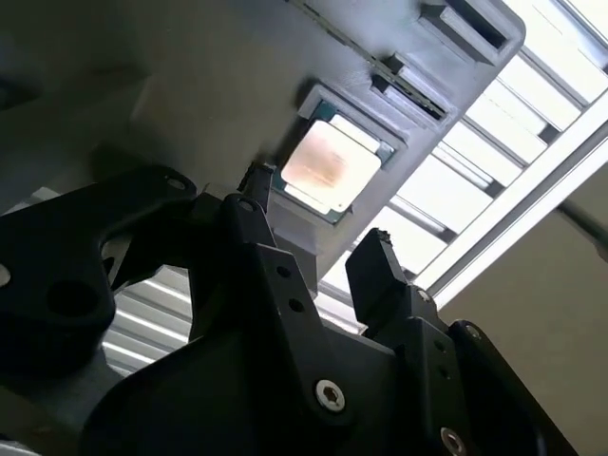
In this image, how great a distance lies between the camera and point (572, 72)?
0.191 metres

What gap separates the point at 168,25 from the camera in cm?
17.2

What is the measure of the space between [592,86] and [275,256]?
0.676 ft

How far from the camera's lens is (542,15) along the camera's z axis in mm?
178

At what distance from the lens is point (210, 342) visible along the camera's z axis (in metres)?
0.072

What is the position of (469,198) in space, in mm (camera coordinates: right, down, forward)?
(102, -18, 229)

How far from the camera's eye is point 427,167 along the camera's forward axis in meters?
0.218

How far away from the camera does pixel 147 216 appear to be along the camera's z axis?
0.090m

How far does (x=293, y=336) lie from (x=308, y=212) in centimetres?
14.5

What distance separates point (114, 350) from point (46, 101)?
9.10 inches

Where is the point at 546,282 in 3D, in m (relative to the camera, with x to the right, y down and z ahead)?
(0.397, 0.090, 0.607)

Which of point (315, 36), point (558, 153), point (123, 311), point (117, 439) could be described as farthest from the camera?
point (123, 311)

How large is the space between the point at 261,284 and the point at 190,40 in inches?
5.72

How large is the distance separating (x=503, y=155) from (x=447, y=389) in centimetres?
17.7

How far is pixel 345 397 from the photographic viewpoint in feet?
0.208

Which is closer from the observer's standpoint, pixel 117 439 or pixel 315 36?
pixel 117 439

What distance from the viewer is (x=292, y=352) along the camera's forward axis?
0.216 ft

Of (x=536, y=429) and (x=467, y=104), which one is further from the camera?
(x=467, y=104)

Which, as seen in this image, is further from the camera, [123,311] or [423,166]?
[123,311]

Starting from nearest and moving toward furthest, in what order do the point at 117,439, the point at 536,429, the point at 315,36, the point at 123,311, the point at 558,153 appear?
the point at 117,439 < the point at 536,429 < the point at 315,36 < the point at 558,153 < the point at 123,311

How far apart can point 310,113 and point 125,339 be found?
227 mm

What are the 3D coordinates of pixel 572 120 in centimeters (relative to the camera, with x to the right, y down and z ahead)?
(14.8, -5.9, 20.4)

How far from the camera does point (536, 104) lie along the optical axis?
199 mm
